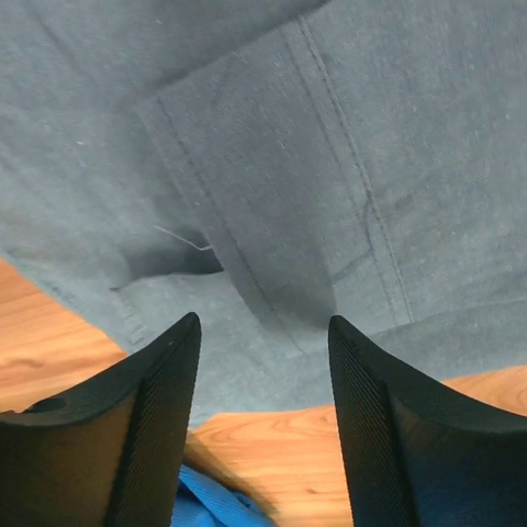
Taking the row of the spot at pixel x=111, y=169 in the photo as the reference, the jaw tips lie below it.
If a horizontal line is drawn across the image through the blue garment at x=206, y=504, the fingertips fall above it.
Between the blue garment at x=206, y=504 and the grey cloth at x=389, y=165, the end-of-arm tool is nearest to the grey cloth.
